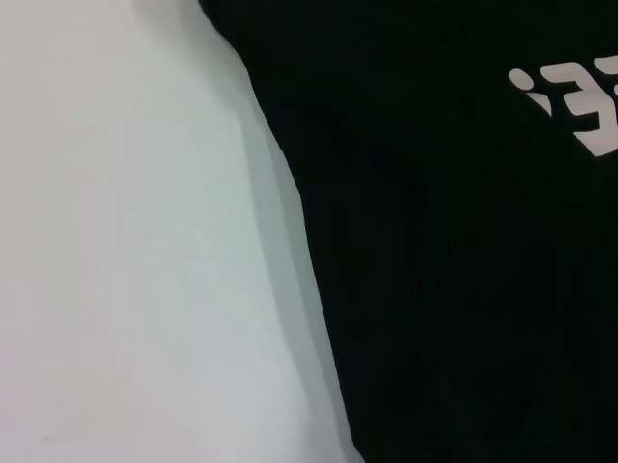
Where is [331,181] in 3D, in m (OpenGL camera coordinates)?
(0.011, 0.020, -0.225)

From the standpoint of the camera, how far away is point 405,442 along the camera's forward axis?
0.199 meters

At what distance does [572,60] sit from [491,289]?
0.500 feet

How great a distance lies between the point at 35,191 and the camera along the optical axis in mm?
194

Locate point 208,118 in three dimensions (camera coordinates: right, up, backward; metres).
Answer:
(-0.036, 0.045, -0.225)

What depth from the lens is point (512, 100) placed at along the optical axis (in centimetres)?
27.5

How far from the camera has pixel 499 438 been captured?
206mm

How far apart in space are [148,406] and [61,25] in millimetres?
140

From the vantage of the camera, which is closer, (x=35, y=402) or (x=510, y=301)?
(x=35, y=402)

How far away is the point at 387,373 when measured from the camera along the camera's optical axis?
205mm

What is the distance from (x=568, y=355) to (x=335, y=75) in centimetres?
14.3

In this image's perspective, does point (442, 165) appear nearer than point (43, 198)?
No

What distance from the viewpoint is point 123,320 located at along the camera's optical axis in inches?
7.46

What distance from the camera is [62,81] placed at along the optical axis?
8.26 inches

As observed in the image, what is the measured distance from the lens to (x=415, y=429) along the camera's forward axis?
20.1cm

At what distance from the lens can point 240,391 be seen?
0.639ft

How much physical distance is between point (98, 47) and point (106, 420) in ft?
0.435

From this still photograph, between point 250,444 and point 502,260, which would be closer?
point 250,444

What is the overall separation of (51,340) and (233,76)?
12.0 cm

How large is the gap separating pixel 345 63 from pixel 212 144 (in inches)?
2.79

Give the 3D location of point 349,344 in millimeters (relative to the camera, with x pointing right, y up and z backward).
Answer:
(17, -39, -208)
